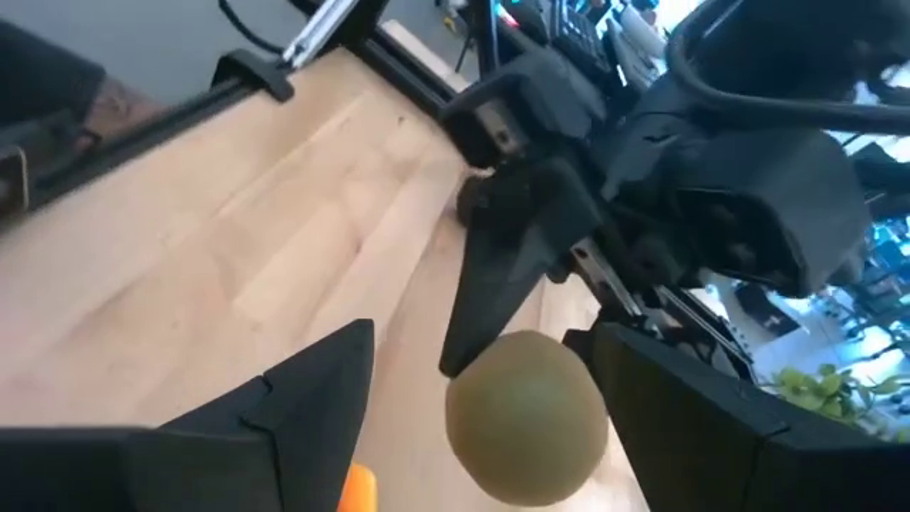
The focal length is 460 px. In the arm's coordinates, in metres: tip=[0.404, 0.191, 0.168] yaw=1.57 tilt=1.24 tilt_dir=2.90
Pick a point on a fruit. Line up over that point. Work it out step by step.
Fruit: at (526, 413)
Spot straight below the gripper: below the image
Offset right in the image ≈ 0.025 m
Offset up in the image ≈ -0.004 m
Image right, in the arm's axes = (cos(yaw), sin(yaw)) = (cos(1.57), sin(1.57)) = (0.001, 1.000)
Image up, in the arm's axes = (-sin(yaw), cos(yaw)) = (-1.000, 0.001)
Move = offset right * image right + offset up * image up = 0.025 * (0.001, 1.000) + (-0.004) * (-1.000, 0.001) = (0.004, 0.025) m
Target = tip + move = (0.404, 0.191) + (0.004, 0.025) = (0.408, 0.216) m
Length of the move = sqrt(0.004^2 + 0.025^2) = 0.025 m
Already lined up (within 0.02 m)? 0.025 >= 0.02, so no
